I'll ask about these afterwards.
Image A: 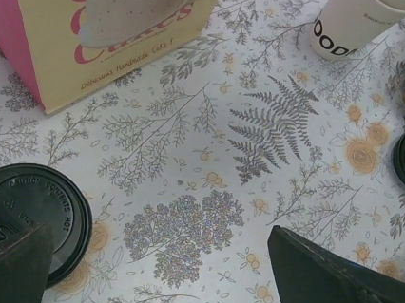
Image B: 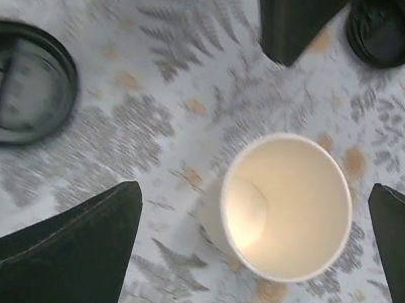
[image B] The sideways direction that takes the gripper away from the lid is right.
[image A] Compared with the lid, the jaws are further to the right in the image.
